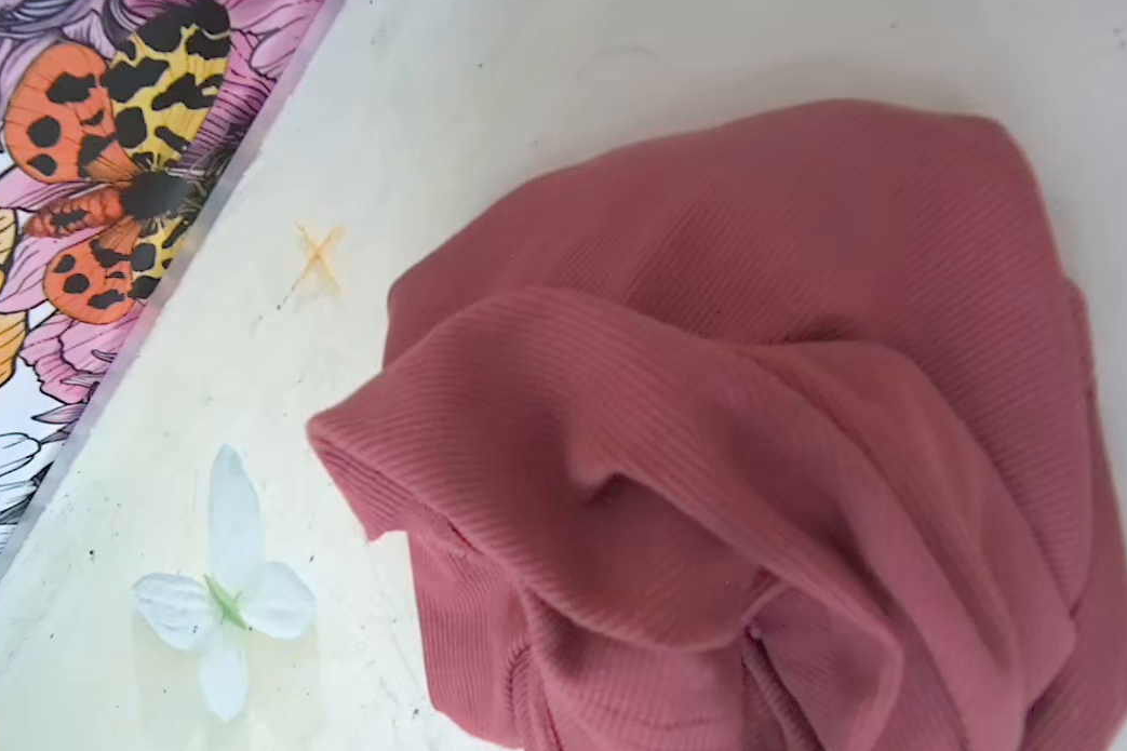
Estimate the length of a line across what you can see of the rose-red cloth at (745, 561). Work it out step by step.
Real span ~ 17.7 cm
Edges: (436, 705), (1093, 400)
Span in pixels = sqrt((1093 - 436)**2 + (705 - 400)**2) = 724 px
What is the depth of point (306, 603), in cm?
29.4
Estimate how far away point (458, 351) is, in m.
0.133
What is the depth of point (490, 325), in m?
0.132
